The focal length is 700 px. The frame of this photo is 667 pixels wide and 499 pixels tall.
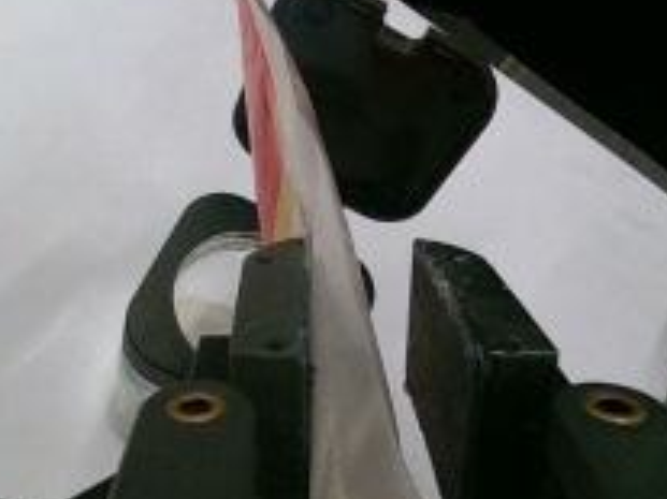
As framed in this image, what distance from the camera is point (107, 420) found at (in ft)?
0.896

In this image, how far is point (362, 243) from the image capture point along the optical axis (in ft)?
1.179

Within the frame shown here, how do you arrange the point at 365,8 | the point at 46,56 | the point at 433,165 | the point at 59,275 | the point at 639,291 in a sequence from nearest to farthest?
1. the point at 365,8
2. the point at 433,165
3. the point at 59,275
4. the point at 46,56
5. the point at 639,291

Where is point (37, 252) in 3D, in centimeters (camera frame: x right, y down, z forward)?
(-13.0, 0.1, 29.9)

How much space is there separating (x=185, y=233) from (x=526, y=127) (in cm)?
28.0

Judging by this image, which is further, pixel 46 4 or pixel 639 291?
pixel 639 291

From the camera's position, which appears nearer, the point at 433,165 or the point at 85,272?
the point at 433,165

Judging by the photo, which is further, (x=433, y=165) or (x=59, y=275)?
(x=59, y=275)

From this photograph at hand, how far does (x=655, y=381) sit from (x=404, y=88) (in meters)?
0.254

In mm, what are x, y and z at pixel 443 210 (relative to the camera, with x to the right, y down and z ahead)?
(59, -21, 391)

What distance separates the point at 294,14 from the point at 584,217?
10.71 inches

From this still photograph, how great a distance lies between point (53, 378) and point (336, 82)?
0.163m

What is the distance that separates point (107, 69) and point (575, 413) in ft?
1.122

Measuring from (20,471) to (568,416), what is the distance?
0.775 feet

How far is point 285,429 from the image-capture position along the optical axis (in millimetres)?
79

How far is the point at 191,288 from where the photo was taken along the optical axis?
23.6cm

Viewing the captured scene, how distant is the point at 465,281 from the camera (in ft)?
0.324

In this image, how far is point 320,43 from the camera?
212 millimetres

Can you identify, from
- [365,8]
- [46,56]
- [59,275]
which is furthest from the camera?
[46,56]

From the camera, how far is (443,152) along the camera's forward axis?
22.6 cm

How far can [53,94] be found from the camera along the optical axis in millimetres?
344

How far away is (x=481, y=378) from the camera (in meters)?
0.081

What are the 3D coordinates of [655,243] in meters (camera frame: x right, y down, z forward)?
(0.193, -0.003, 0.434)
